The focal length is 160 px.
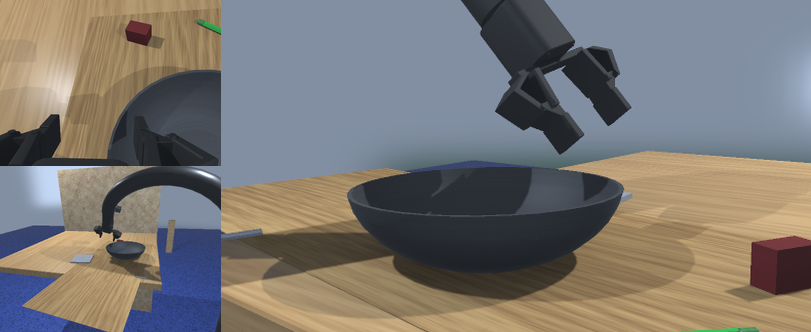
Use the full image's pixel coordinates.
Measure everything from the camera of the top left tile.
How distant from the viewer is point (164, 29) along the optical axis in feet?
0.880

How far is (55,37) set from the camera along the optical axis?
1.059 feet

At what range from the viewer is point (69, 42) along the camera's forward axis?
31.0cm

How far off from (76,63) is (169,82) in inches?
6.56

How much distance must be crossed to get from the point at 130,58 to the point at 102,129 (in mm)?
119

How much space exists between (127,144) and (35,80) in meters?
0.205

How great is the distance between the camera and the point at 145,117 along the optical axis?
0.647ft

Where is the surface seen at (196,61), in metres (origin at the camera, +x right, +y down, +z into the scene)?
(0.127, -0.032, 0.233)

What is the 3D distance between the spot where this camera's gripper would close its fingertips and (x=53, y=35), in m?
0.255

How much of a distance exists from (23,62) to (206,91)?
0.318 m

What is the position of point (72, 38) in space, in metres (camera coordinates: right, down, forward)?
(-0.076, -0.088, 0.312)

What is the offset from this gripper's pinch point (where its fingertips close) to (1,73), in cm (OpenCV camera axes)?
(-20.7, -5.9, 17.8)

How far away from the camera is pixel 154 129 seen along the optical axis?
200 mm

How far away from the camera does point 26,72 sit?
304mm

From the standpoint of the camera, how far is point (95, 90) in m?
0.253

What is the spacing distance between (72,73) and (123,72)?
0.298 ft

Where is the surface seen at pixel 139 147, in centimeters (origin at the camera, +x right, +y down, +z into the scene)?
(2.1, 4.6, 11.4)

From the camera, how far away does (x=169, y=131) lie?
20.0cm

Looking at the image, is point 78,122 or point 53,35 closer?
point 78,122

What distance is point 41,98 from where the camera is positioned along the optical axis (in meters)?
0.273

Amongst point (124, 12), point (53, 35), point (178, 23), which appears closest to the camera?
point (178, 23)

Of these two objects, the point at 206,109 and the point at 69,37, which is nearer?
the point at 206,109

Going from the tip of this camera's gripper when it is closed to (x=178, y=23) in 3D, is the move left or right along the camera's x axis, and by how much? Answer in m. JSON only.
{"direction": "right", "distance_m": 0.127}

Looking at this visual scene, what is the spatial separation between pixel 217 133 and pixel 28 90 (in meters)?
0.294

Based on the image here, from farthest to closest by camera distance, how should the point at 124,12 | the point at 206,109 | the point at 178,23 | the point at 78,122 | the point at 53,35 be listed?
the point at 53,35 → the point at 124,12 → the point at 178,23 → the point at 78,122 → the point at 206,109
